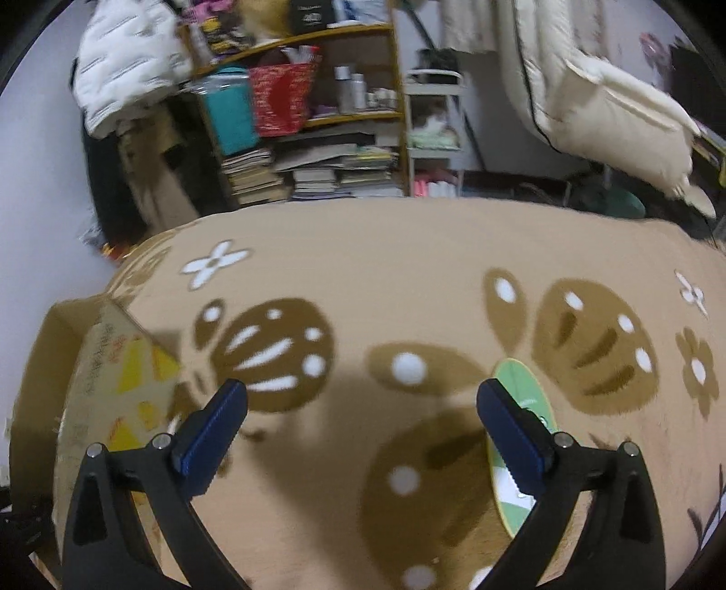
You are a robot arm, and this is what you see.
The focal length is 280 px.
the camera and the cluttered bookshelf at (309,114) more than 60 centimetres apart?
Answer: yes
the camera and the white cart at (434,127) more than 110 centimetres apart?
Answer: no
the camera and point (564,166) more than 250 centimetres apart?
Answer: no
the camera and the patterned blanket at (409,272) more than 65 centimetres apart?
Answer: no
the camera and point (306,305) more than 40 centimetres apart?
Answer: no
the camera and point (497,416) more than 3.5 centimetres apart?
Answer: yes
